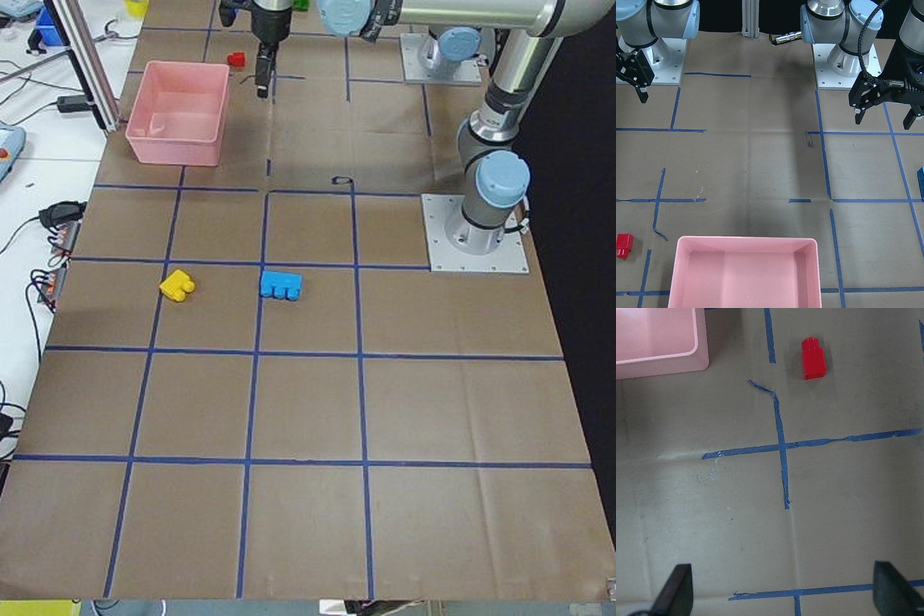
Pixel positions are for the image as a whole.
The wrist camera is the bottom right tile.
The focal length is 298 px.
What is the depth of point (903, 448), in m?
0.469
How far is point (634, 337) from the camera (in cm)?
48.9
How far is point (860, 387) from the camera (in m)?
0.471
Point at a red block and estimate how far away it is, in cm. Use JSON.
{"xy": [813, 359], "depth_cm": 44.3}
